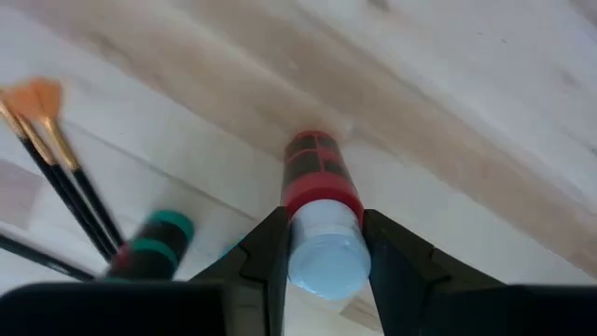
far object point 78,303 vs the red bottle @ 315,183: red bottle @ 315,183
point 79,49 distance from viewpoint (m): 0.160
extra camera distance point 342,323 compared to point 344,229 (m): 0.156
